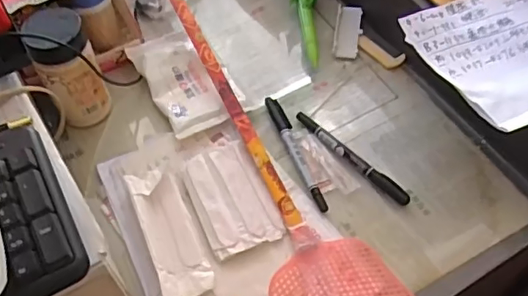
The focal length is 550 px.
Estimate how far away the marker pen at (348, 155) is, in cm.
53.3
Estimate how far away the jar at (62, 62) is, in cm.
51.8
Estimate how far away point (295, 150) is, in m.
0.530
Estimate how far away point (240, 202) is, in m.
0.491
